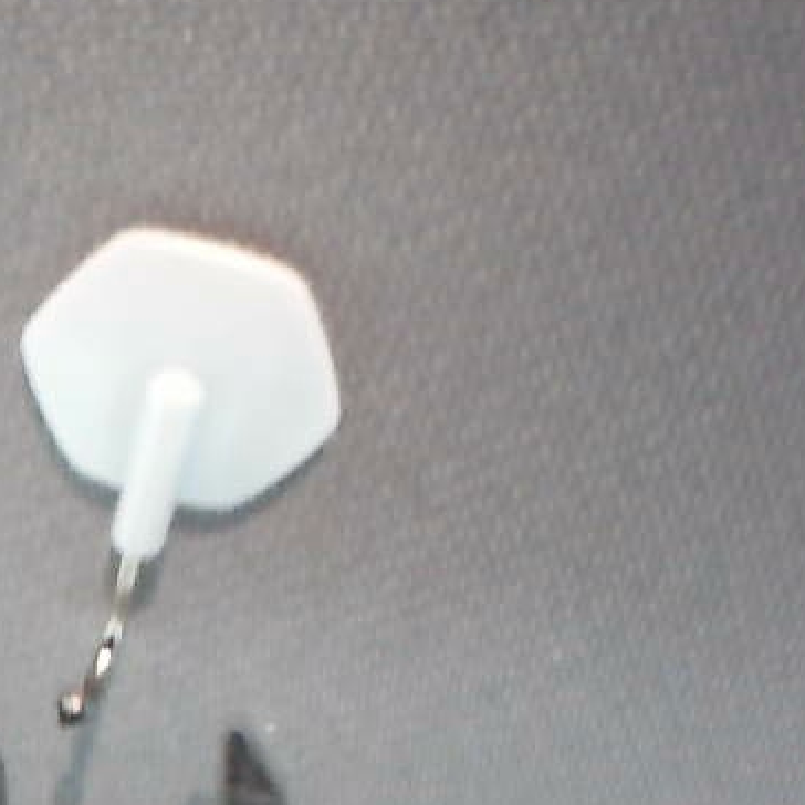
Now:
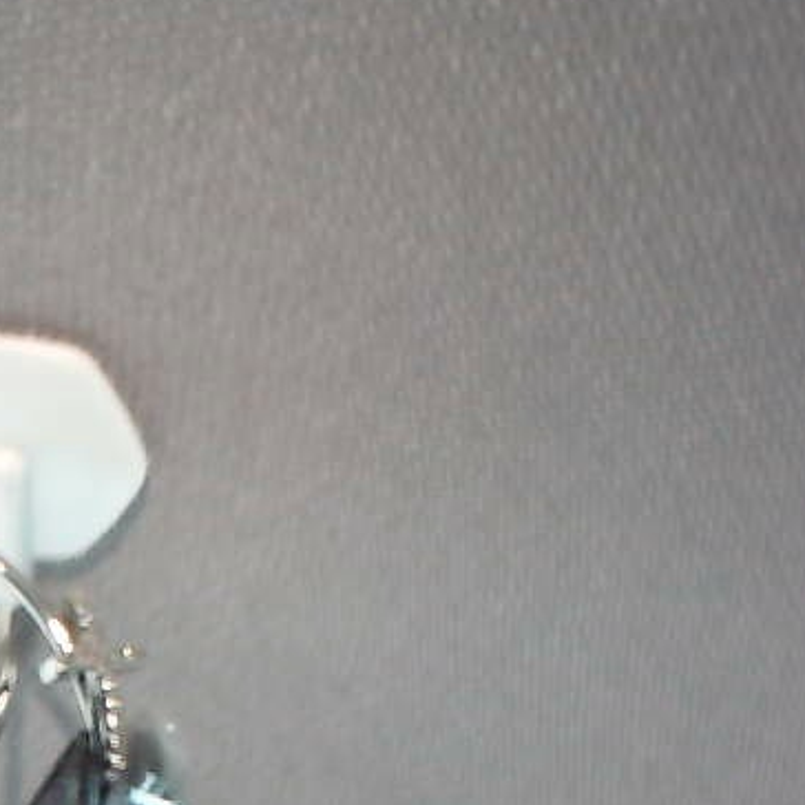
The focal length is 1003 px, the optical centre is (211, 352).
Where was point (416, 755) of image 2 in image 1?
[552, 774]
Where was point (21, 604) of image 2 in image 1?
[152, 557]
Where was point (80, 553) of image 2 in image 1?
[229, 507]
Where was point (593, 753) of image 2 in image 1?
[750, 794]
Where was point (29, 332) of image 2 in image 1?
[236, 240]
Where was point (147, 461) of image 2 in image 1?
[338, 412]
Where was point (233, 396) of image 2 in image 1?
[458, 350]
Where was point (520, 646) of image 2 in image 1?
[707, 674]
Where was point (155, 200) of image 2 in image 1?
[433, 99]
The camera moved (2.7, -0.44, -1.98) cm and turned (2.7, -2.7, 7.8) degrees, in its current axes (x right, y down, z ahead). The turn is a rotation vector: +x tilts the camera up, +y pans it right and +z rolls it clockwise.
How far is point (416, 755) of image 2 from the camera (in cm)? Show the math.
In image 1: (552, 774)
Lens distortion: small
With the camera's turn undone = (552, 774) rotated by (-2.7, 2.7, -7.8) degrees = (673, 783)
Parallax in x = 673 − 416 = 257 px
Pixels from centre = 673 − 211 = 462 px
Depth = (focal length × move right − pixels from centre × move ahead) / parallax = (1003 × 2.7 − 462 × (-1.98)) / 257 = (2708.1 − (-914.76)) / 257 = 3622.86 / 257 = 14.1 cm
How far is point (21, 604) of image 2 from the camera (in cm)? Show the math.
In image 1: (152, 557)
Lens distortion: small
With the camera's turn undone = (152, 557) rotated by (-2.7, 2.7, -7.8) degrees = (231, 609)
Parallax in x = 231 − 21 = 210 px
Pixels from centre = 231 − 211 = 20 px
Depth = (focal length × move right − pixels from centre × move ahead) / parallax = (1003 × 2.7 − 20 × (-1.98)) / 210 = (2708.1 − (-39.6)) / 210 = 2747.7 / 210 = 13.1 cm
